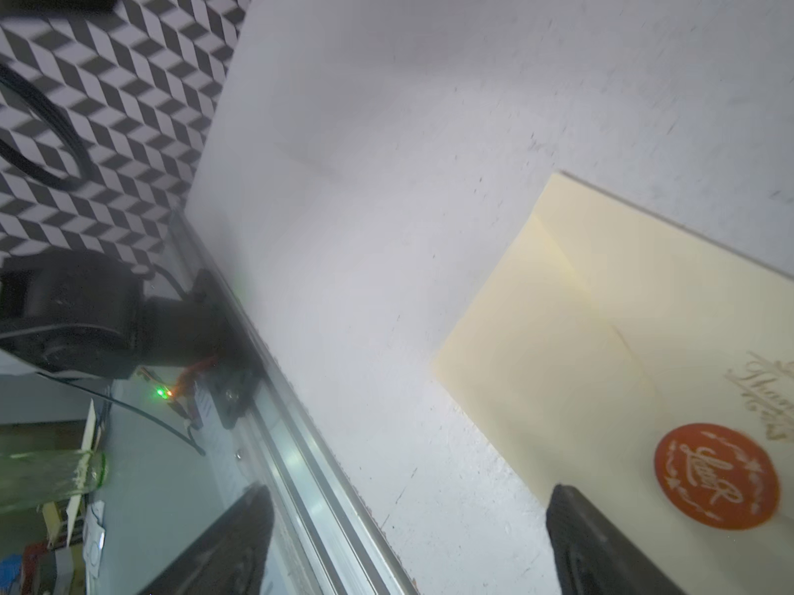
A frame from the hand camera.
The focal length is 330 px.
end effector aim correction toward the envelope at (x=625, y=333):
3 inches to the right and 1 inch up
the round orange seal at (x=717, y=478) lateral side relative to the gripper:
right
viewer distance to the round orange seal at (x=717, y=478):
4 inches
